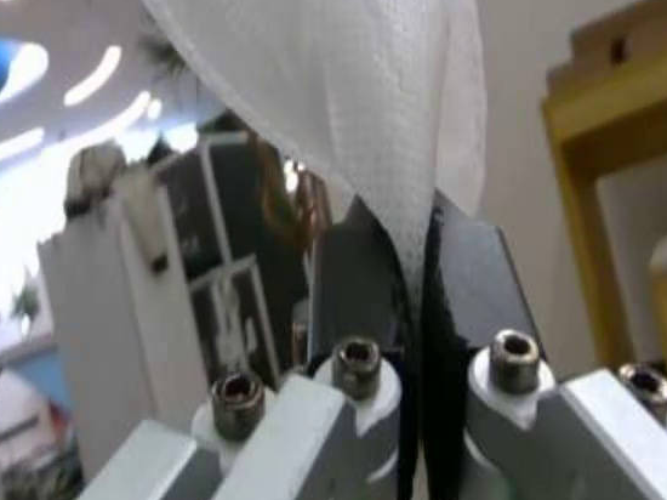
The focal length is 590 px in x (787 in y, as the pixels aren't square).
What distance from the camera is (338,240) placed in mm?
120

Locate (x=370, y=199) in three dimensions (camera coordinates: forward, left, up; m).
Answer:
(0.120, -0.008, 0.008)

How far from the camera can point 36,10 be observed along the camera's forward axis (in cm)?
461.5

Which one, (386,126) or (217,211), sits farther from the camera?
(217,211)

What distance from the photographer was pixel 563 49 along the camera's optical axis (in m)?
1.976

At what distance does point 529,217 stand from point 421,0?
6.896ft

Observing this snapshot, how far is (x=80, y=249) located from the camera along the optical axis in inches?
88.79

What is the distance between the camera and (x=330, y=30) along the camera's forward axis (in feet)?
0.391

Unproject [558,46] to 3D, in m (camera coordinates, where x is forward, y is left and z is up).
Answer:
(1.987, -0.771, 0.523)

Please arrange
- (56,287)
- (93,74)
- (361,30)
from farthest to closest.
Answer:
(93,74)
(56,287)
(361,30)

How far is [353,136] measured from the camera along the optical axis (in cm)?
12.0

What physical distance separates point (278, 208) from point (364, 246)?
2.966m

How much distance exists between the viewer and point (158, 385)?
7.137ft

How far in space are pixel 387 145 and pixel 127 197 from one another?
220.9 centimetres

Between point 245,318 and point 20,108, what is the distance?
391.9cm

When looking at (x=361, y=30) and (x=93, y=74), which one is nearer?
(x=361, y=30)

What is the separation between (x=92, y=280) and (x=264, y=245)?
36.09 inches

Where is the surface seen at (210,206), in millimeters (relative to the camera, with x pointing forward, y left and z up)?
(3258, 677, 181)

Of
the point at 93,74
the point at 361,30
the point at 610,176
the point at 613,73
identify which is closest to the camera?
the point at 361,30

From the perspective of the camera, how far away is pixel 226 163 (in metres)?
3.342

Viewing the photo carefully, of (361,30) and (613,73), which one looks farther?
(613,73)

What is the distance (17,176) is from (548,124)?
5382mm

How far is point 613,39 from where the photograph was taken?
1548 mm
